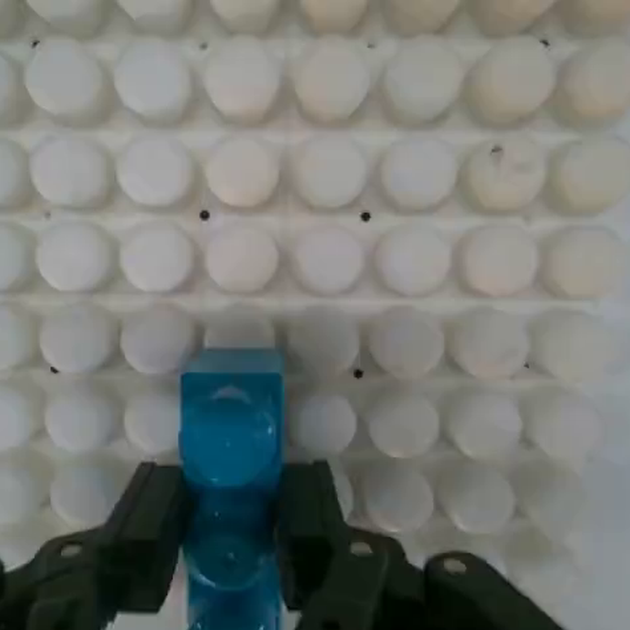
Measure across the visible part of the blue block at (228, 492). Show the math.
Actual size ≈ 2.2 cm
Endpoints: (190, 492), (275, 492)
Size in pixels = 275 - 190 = 85 px
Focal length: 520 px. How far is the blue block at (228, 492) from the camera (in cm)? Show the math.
Distance from the camera = focal length · actual size / size in pixels = 520 · 2.2 / 85 = 13.5 cm
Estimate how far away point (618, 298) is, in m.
0.207
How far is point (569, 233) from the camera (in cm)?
18.5
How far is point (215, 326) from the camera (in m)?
0.194
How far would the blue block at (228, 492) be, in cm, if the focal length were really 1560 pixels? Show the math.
Distance from the camera = focal length · actual size / size in pixels = 1560 · 2.2 / 85 = 40.4 cm
